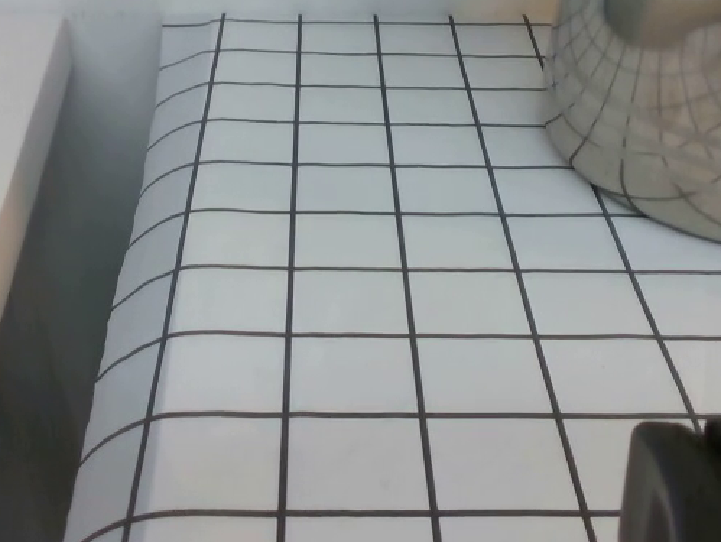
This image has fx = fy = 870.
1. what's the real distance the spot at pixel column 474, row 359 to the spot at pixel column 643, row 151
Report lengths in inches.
Approximately 5.3 inches.
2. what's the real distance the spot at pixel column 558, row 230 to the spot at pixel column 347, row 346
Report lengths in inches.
Approximately 4.9 inches.
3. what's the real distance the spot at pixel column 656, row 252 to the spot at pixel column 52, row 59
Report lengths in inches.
Approximately 14.9 inches.
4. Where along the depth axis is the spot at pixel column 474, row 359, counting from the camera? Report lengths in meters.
Approximately 0.344 meters.
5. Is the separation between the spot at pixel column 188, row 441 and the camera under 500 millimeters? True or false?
True.
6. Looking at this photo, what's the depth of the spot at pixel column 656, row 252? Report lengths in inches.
Approximately 15.7 inches.
